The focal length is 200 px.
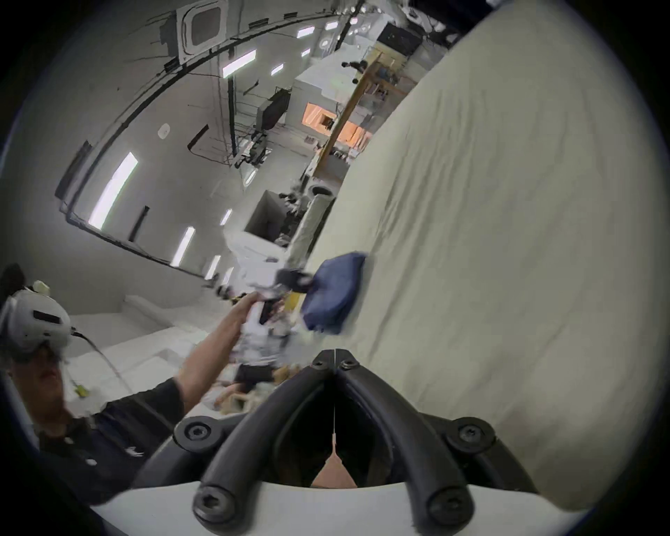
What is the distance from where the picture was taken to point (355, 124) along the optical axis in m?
5.970

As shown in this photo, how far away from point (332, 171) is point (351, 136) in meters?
5.092

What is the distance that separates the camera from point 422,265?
24.4 cm

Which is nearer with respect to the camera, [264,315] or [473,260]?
[473,260]

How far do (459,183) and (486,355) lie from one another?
0.720ft

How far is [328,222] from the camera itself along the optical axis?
3.936 ft

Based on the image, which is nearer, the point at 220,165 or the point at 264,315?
the point at 264,315

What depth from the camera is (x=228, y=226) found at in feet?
22.006

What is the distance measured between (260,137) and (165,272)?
601.3 centimetres

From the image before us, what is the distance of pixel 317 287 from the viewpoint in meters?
0.479

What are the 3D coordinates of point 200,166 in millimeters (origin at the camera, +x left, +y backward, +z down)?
(4444, -4965, -3354)

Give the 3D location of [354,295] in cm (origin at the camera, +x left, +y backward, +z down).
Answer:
(-3.8, -38.3, 5.3)

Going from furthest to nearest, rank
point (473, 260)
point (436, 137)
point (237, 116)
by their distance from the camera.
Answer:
point (237, 116), point (436, 137), point (473, 260)

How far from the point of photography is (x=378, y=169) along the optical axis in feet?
2.084

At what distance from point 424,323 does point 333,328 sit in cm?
24.0

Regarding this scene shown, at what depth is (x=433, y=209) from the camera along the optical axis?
262mm

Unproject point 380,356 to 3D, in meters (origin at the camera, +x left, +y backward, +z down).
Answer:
(-0.060, -0.244, 0.119)

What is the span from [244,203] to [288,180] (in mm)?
1960

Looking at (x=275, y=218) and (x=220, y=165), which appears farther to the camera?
(x=275, y=218)

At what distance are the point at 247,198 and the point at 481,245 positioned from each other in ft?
26.265

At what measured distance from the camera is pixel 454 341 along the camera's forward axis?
0.508 ft

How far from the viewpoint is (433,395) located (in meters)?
0.144

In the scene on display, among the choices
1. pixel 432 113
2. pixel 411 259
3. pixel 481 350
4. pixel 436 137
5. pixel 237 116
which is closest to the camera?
pixel 481 350
